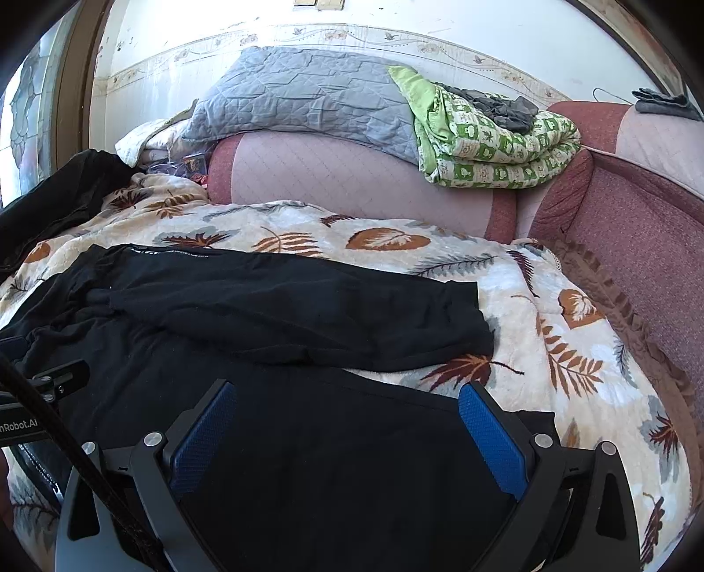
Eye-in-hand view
**Does the camera see the green patterned quilt located at (492, 141) from a shorter distance than the pants located at (286, 317)?**
No

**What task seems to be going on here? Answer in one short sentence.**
A gripper seems to be handling or folding a black garment laid out on a leaf-patterned cover.

**Work out how far the blanket located at (572, 352) is from the camera's viewpoint.**
About 256 mm

**How far is the point at (388, 169) to the pants located at (286, 317)?**
About 468 mm

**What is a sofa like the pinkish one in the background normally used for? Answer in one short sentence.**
It is normally used for sitting or lounging on.

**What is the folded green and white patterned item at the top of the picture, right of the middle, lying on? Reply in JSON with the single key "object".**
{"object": "sofa"}

